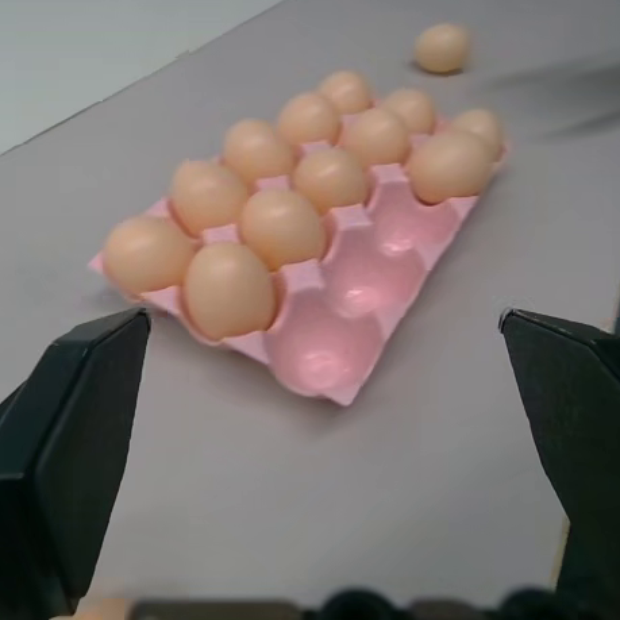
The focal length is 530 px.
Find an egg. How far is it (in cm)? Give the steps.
Location: (228, 289)
Edges: (218, 244), (238, 335)
Apparent size = sqrt((238 - 218)^2 + (335 - 244)^2) = 93 px
Real size: about 3.9 cm
Depth = focal length * real size / apparent size = 530 * 3.9 / 93 = 22.2 cm
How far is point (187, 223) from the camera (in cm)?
25.7
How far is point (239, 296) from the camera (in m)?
0.212
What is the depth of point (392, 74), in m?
0.440
